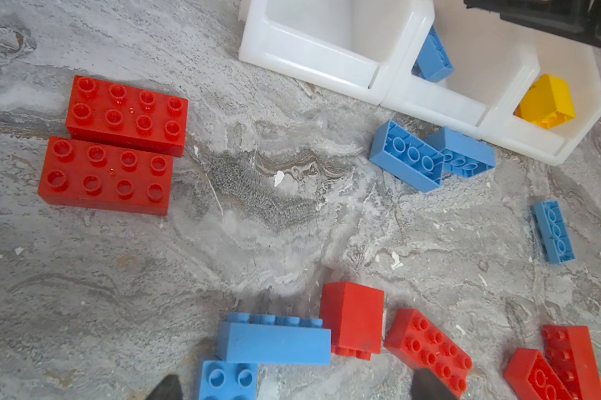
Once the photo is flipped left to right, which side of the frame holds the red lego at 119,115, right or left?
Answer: right
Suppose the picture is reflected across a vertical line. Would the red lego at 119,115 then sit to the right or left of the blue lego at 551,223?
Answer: right
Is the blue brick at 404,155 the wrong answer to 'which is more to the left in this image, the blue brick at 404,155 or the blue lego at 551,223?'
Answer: no
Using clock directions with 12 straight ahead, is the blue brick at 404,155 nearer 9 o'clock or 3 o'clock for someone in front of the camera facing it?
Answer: 9 o'clock
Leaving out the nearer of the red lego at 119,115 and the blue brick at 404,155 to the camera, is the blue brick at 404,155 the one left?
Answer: yes
